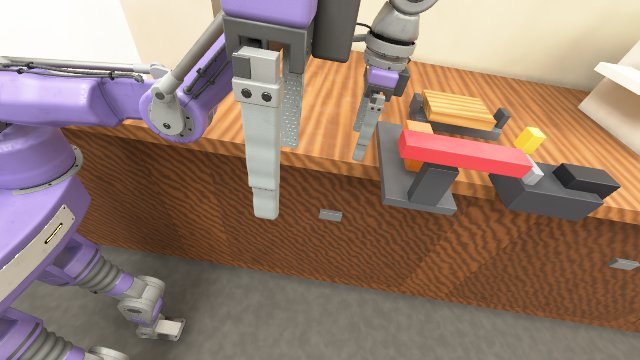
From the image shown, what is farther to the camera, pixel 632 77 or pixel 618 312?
pixel 618 312

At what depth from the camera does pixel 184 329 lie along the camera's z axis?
3.585ft

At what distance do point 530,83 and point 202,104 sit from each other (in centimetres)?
158.8

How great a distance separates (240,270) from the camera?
4.283ft

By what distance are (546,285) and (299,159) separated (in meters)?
1.227

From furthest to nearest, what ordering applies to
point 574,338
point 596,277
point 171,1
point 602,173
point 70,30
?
point 574,338
point 596,277
point 171,1
point 70,30
point 602,173

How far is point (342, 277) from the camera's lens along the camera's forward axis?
4.086ft

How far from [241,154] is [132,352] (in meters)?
0.997

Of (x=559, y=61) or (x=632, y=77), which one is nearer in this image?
(x=632, y=77)

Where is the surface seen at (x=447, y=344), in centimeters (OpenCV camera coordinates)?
(60.0, 77.4, 118.3)

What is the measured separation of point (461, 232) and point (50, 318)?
5.570 feet

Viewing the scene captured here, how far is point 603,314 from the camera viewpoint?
1.216m

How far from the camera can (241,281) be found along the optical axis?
1267mm

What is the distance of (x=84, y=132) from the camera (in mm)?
765

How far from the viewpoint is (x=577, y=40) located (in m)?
1.167

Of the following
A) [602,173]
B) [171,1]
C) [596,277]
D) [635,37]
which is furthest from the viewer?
[635,37]

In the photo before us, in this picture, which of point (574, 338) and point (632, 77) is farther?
point (574, 338)

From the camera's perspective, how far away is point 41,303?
3.587ft

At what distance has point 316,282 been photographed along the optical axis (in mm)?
1312

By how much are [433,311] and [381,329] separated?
30.4 centimetres

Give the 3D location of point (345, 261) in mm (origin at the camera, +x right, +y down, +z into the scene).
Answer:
(115, 367, 1133)

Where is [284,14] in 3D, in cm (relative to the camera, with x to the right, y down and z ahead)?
(-1.5, -7.0, 10.7)

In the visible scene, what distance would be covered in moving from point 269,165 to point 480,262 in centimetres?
116.2
